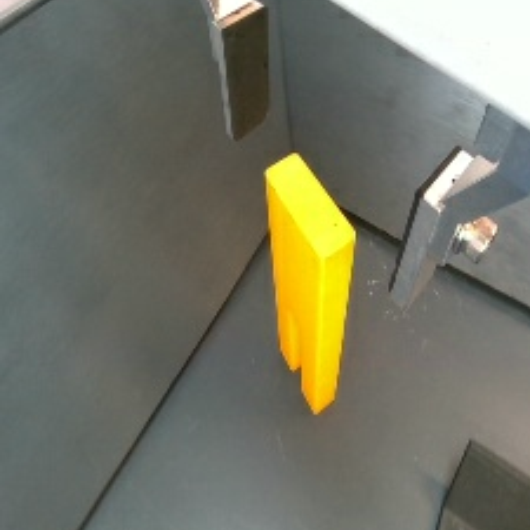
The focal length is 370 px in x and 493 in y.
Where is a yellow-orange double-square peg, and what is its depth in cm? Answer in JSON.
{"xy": [312, 241], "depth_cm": 16.8}
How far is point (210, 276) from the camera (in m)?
0.315
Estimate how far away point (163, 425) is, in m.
0.284
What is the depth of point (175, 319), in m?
0.294
